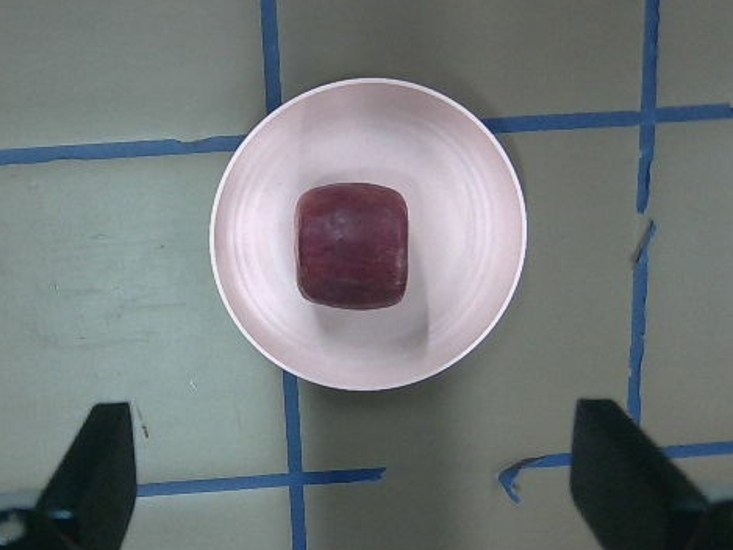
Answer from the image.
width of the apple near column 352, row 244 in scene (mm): 60
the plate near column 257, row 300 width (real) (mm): 195
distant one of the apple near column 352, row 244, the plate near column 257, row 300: plate
